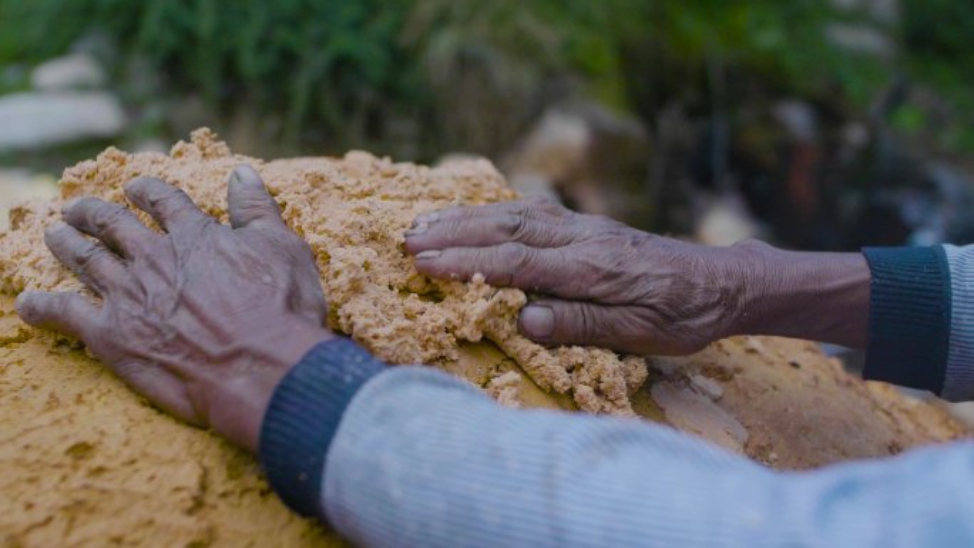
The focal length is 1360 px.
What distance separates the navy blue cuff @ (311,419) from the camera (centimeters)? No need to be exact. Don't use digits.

sixty-six centimetres

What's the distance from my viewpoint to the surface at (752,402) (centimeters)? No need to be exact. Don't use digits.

ninety centimetres

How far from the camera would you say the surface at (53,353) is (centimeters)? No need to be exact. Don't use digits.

seventy-eight centimetres

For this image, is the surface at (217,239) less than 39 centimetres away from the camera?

no

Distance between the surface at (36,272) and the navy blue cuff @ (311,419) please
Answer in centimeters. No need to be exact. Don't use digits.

twenty-five centimetres

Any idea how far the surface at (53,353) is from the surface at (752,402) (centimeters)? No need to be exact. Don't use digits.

forty-four centimetres

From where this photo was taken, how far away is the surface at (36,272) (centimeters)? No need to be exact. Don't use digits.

eighty-one centimetres

